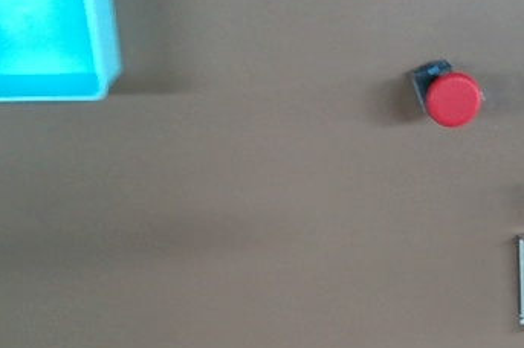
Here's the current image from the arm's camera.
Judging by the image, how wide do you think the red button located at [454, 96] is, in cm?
3.9
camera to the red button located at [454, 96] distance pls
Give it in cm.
41.5
